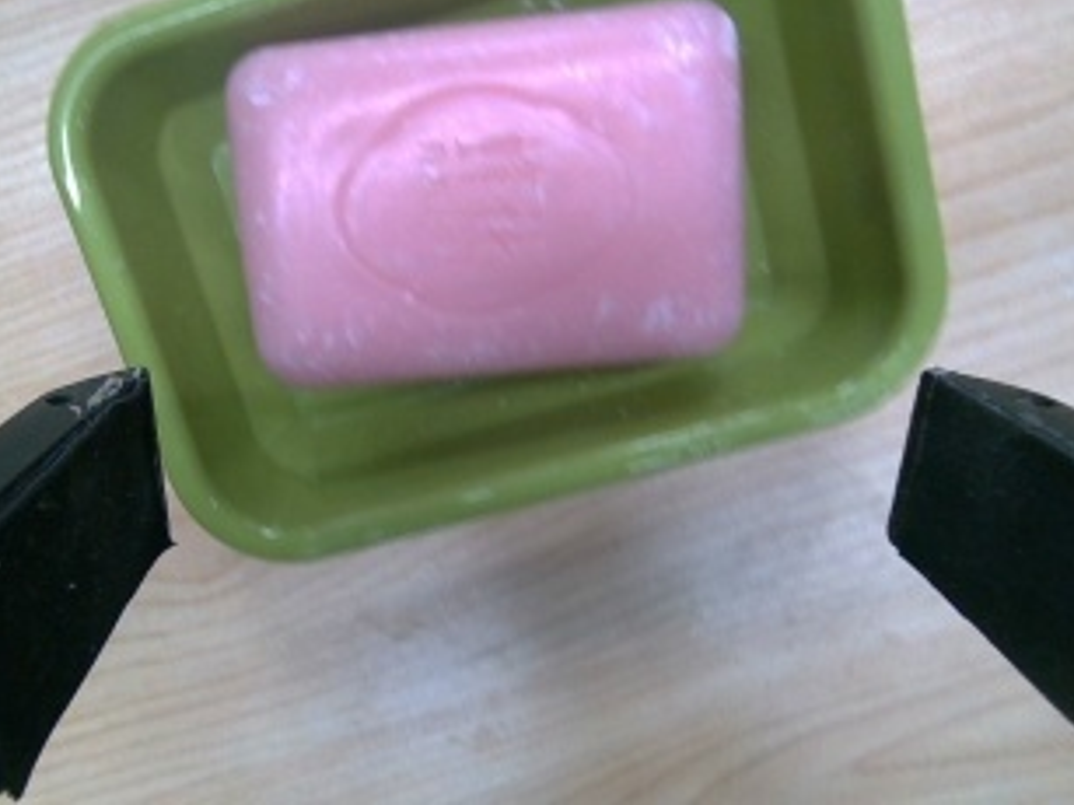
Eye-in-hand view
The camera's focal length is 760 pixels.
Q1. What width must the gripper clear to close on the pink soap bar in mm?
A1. 49

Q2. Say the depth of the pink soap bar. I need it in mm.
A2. 108

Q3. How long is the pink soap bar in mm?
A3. 74

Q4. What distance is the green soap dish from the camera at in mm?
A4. 141

